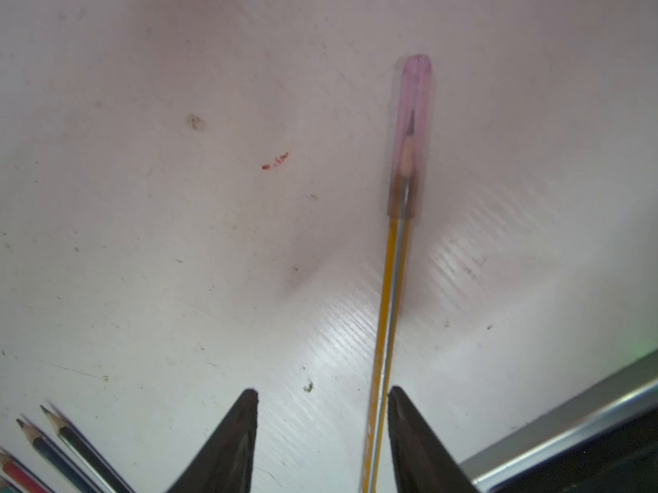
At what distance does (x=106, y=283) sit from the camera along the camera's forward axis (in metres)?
0.145

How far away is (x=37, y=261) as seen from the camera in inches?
5.86

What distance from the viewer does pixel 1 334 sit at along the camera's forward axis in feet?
0.558

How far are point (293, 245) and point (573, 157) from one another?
10.6 cm

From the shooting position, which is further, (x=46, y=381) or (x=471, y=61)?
(x=46, y=381)

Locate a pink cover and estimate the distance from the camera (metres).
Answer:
[411, 128], 0.101 metres

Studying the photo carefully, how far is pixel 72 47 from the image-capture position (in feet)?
0.374

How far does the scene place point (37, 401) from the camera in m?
0.182

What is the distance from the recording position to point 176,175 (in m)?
0.121

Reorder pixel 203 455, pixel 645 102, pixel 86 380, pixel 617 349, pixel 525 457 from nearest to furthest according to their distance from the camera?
pixel 203 455, pixel 645 102, pixel 617 349, pixel 525 457, pixel 86 380

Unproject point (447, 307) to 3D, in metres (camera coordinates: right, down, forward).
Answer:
(0.050, 0.024, 0.117)

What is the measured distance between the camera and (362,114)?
102mm

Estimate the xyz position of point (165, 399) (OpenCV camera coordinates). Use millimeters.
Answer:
(-96, 84, 160)

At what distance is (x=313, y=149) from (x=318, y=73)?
25 millimetres

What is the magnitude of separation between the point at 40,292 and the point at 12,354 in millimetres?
59

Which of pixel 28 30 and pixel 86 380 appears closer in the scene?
pixel 28 30

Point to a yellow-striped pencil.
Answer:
(387,299)

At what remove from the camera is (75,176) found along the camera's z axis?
130 mm

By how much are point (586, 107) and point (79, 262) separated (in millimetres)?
228
